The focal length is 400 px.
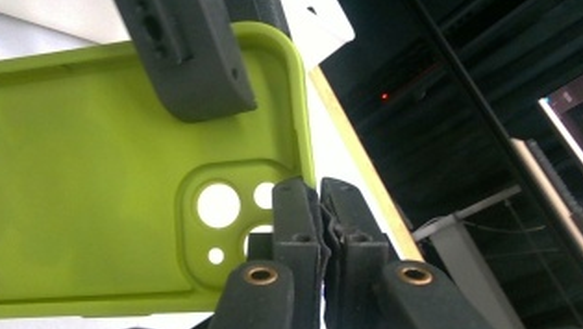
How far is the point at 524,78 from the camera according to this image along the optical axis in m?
1.806

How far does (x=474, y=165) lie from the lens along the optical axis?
187.4 centimetres

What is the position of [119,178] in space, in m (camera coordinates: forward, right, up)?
(0.093, -0.041, -0.003)

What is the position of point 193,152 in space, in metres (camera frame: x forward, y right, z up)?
(0.093, -0.023, 0.003)

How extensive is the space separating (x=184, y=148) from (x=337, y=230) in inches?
1.60

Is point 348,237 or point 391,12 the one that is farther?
point 391,12

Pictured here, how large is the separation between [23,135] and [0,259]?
3.0 centimetres

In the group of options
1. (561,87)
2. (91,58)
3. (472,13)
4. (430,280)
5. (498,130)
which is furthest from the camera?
(472,13)

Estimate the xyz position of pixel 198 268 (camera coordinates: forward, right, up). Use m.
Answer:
(0.093, -0.022, -0.025)

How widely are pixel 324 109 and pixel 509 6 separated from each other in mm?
1502

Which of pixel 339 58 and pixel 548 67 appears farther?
pixel 548 67

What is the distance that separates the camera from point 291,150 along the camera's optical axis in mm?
94

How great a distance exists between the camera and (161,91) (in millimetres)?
100

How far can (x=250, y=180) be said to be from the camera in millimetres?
93

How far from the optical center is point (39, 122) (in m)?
0.095

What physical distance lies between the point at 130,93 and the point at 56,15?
0.179 meters

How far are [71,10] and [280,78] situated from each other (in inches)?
7.66

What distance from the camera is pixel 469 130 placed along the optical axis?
72.92 inches

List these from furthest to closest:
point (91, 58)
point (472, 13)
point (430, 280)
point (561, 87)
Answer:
point (472, 13), point (561, 87), point (91, 58), point (430, 280)

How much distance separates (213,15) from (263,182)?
3.9 cm

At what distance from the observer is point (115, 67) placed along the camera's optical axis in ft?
0.310

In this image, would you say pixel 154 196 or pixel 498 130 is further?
pixel 498 130

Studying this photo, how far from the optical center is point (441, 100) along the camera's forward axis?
1.856 m
